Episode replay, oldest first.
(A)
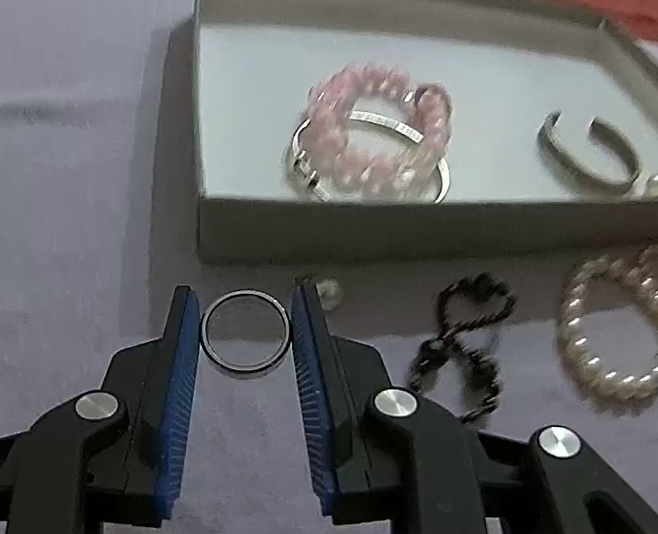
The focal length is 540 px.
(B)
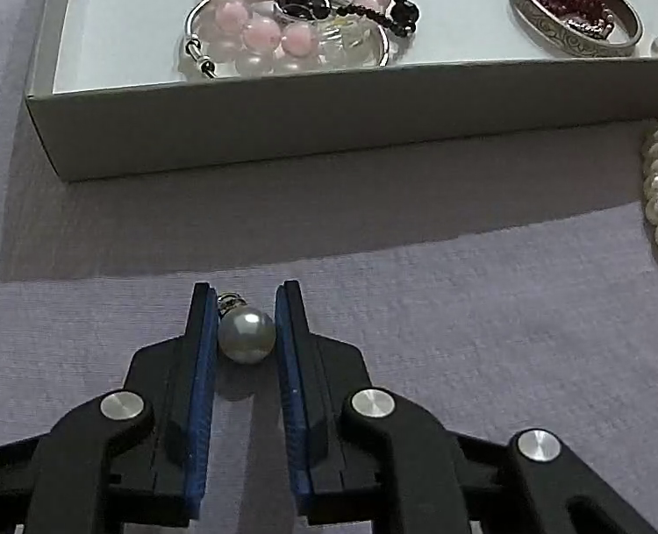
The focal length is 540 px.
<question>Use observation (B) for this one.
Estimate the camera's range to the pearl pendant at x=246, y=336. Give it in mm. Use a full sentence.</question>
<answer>The image puts the pearl pendant at x=246, y=336 at a depth of 120 mm.</answer>
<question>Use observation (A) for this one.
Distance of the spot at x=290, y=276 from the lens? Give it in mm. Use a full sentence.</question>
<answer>In camera coordinates, the spot at x=290, y=276 has a depth of 198 mm.</answer>
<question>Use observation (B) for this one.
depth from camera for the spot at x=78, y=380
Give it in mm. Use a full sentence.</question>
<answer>The camera is separated from the spot at x=78, y=380 by 116 mm.</answer>
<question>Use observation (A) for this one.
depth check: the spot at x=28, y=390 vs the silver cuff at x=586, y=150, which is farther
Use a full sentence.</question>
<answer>Of the two, the spot at x=28, y=390 and the silver cuff at x=586, y=150, the farther is the silver cuff at x=586, y=150.</answer>
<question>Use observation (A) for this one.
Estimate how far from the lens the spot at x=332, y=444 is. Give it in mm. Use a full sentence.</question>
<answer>The camera is separated from the spot at x=332, y=444 by 80 mm.</answer>
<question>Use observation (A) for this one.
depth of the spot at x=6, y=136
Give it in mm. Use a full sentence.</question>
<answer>The estimated depth of the spot at x=6, y=136 from the camera is 210 mm.</answer>
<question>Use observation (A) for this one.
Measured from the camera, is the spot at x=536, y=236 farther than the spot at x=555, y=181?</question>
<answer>No</answer>
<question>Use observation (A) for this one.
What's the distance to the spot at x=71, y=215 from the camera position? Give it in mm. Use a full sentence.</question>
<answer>Relative to the camera, the spot at x=71, y=215 sits at a depth of 193 mm.</answer>
